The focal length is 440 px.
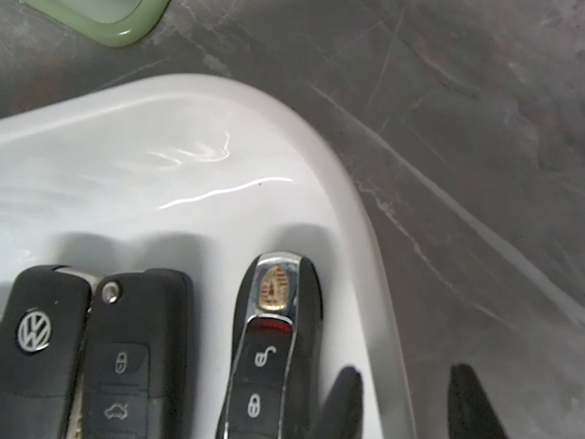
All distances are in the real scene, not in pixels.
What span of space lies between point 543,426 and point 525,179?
0.074m

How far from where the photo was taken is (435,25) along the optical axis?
5.99 inches

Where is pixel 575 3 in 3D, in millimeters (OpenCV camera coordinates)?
(101, -72, 134)

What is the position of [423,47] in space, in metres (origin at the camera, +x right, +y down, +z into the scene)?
(0.049, -0.060, 0.154)

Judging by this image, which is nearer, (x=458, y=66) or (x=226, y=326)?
(x=458, y=66)

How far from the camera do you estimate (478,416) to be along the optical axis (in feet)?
0.258

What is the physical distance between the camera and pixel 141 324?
0.559ft

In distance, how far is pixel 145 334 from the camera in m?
0.170

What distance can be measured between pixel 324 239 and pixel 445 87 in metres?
0.068

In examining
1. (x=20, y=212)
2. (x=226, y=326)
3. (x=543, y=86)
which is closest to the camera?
(x=543, y=86)

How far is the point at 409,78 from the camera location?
0.156 m

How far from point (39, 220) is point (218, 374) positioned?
0.090 metres

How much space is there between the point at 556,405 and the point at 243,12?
6.92 inches

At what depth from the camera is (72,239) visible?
0.196 meters

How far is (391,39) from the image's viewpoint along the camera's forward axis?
0.519 feet

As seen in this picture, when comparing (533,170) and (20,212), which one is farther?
(20,212)

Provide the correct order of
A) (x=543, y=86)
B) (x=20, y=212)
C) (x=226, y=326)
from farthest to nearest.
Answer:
(x=20, y=212) → (x=226, y=326) → (x=543, y=86)

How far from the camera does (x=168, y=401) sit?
16.6 cm

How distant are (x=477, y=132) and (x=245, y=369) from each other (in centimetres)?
10.6

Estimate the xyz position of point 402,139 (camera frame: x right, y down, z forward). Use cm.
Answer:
(4.1, -2.7, 15.6)

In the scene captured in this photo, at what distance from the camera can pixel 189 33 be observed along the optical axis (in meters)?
0.188

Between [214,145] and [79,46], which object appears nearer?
[214,145]
